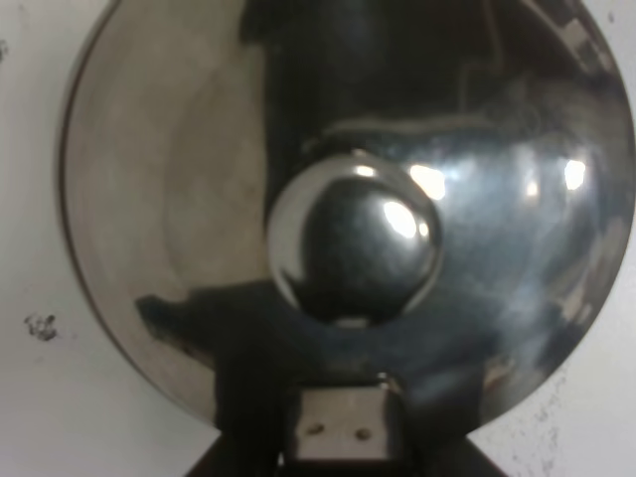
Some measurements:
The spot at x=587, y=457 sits 16.2 centimetres from the camera.
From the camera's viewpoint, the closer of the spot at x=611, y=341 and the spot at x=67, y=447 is the spot at x=611, y=341.
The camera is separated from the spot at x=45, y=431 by 18.1 centimetres.
